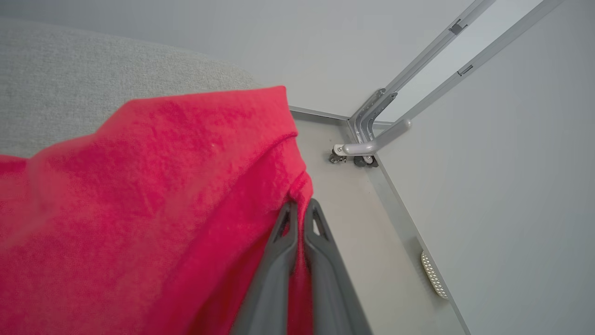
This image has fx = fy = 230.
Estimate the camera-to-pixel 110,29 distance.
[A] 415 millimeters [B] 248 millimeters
[A] 415 millimeters

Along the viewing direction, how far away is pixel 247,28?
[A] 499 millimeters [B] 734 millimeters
[A] 499 millimeters

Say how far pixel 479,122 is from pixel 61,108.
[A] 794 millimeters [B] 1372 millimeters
[A] 794 millimeters

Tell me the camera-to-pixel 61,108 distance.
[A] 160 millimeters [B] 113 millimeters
[A] 160 millimeters

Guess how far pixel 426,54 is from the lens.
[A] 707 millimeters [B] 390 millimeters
[A] 707 millimeters

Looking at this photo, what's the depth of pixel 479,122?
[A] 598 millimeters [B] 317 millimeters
[A] 598 millimeters

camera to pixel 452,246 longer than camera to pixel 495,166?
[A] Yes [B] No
[A] Yes

